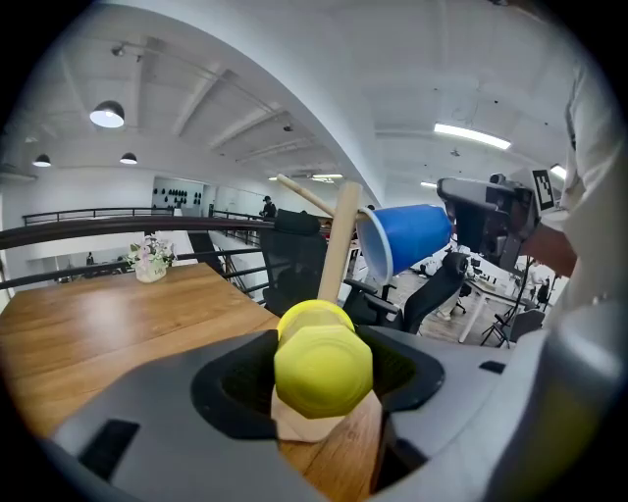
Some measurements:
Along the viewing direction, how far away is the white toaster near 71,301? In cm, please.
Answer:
No white toaster visible
what depth is pixel 428,184 at
In cm, please.
Answer:
~345 centimeters
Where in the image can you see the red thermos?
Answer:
No red thermos visible
Find the mug tree and give the pixel.
Answer:
339,246
